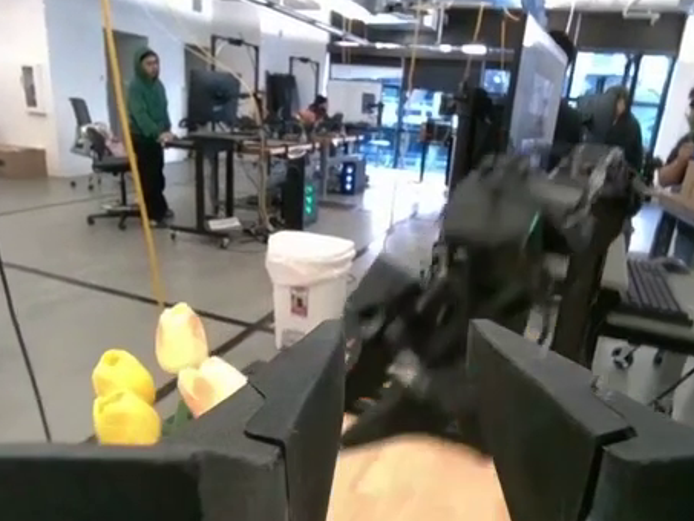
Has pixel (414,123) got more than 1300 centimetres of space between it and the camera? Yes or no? No
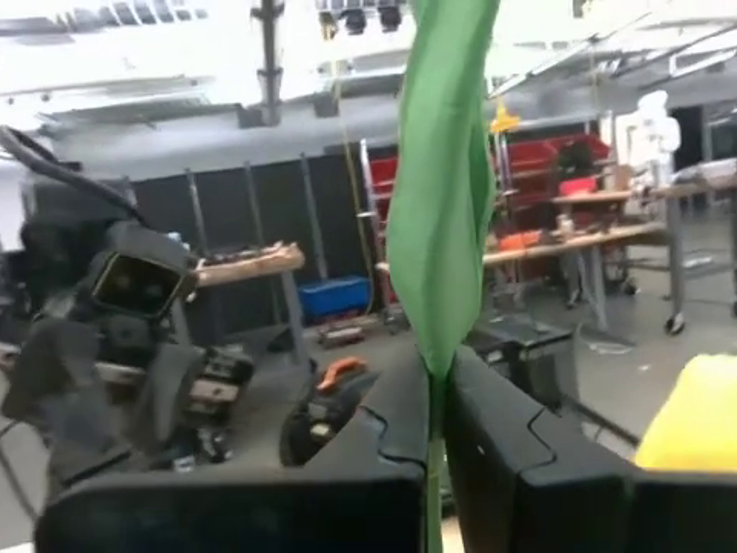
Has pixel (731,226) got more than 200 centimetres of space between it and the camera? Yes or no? Yes
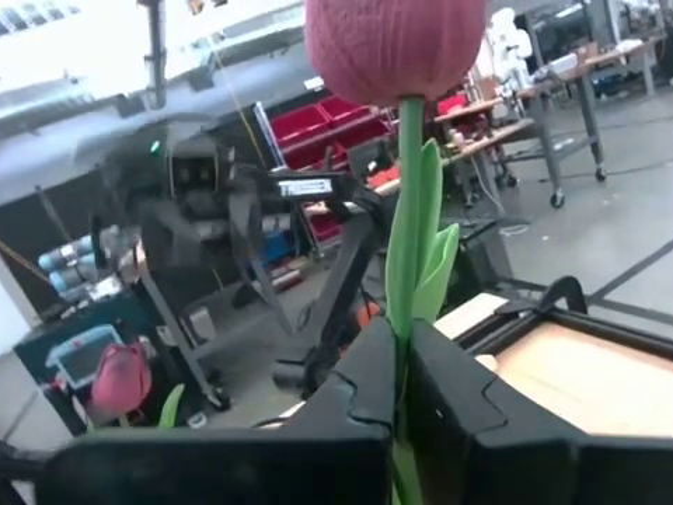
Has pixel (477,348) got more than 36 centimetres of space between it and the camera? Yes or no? Yes
